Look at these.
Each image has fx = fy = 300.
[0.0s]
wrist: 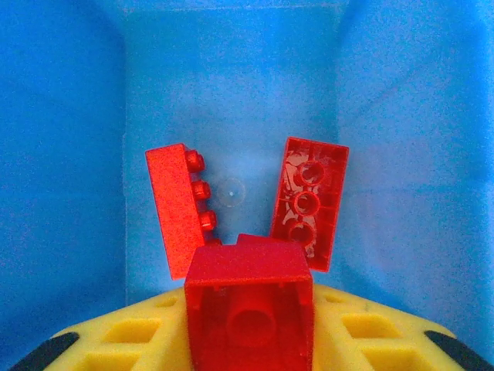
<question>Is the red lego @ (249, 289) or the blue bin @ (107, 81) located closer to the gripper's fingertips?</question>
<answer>The red lego</answer>
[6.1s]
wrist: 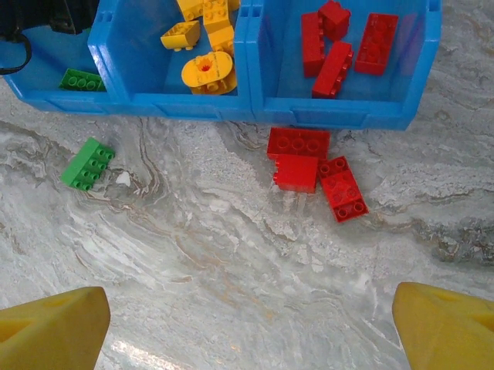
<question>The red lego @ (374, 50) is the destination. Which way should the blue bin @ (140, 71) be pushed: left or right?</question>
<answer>Right</answer>
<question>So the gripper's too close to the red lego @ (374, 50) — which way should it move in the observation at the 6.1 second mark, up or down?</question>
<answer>Down</answer>
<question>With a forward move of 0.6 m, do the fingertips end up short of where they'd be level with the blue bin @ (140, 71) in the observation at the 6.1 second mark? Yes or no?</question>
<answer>No</answer>
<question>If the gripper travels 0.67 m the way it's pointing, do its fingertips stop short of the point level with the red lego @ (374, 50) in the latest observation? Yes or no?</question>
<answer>No</answer>
